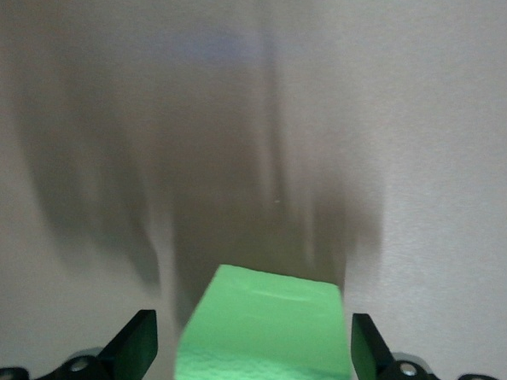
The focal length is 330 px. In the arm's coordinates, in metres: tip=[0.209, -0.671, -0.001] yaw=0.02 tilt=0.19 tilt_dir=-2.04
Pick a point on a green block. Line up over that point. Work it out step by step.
Green block: at (265, 339)
Spot straight below the gripper: (256, 321)
Gap right in the image ~ 0.010 m
Gap up in the image ~ 0.025 m (measured parallel to the ground, though from here the point appears below the landing spot)
Image right, in the arm's axes = (cos(yaw), sin(yaw)) = (cos(0.02), sin(0.02)) = (1.000, 0.020)
Image up, in the arm's axes = (-sin(yaw), cos(yaw)) = (-0.020, 1.000)
Move = gap right * image right + gap up * image up = 0.010 * (1.000, 0.020) + 0.025 * (-0.020, 1.000) = (0.009, 0.025) m
New position = tip + move = (0.209, -0.671) + (0.009, 0.025) = (0.218, -0.646) m
Distance to move = sqrt(0.009**2 + 0.025**2) = 0.027 m
Lined up to begin with (within 0.02 m)? 0.027 >= 0.02, so no
